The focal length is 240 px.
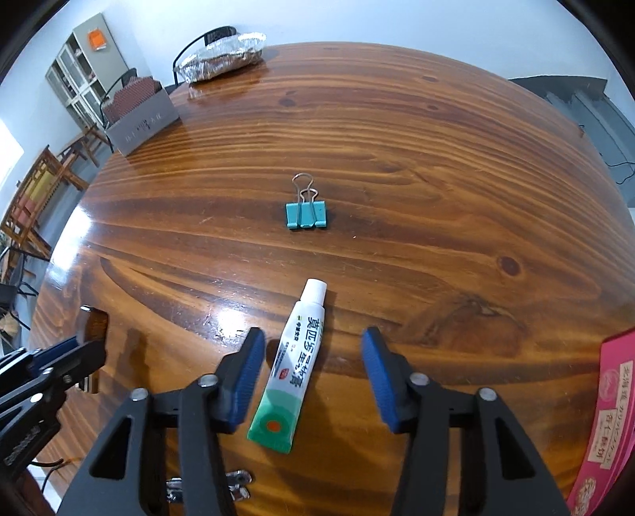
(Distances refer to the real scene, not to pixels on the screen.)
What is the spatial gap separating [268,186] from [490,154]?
21.7 cm

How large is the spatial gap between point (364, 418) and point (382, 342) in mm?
47

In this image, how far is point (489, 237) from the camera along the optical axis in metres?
0.141

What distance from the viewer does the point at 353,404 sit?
0.113 metres

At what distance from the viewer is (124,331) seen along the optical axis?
0.144 m

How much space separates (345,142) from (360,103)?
8.2 cm

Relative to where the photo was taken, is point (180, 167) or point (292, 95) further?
point (292, 95)

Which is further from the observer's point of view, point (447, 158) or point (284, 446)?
point (447, 158)

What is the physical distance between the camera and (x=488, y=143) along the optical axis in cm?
18.1

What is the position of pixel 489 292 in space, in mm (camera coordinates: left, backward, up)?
(-113, -126, -14)

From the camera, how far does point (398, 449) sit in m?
0.099

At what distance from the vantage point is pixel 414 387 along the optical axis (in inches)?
2.79

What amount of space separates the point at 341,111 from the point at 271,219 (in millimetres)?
152

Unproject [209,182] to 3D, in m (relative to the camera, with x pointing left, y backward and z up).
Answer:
(0.091, -0.192, 0.079)

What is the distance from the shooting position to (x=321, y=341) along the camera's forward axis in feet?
0.423

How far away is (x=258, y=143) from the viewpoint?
0.674ft

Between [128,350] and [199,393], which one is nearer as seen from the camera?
[199,393]

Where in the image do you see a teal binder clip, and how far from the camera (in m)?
(306, 214), 0.153 m
